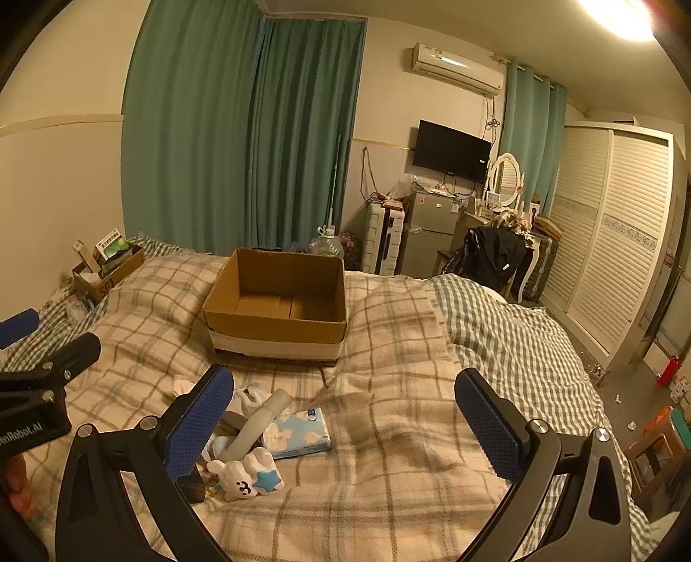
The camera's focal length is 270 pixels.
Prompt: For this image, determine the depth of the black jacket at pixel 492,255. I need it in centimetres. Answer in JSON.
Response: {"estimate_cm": 133.5}

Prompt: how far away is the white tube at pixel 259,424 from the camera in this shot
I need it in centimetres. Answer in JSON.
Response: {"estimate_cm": 26.0}

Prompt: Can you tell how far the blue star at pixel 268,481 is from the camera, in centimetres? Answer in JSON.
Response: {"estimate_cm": 19.7}

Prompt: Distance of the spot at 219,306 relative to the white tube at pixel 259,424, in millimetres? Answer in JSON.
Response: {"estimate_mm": 237}

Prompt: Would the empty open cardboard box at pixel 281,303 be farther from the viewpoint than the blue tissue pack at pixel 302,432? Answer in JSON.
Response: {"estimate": true}

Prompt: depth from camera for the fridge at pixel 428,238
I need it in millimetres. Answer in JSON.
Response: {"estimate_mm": 2069}

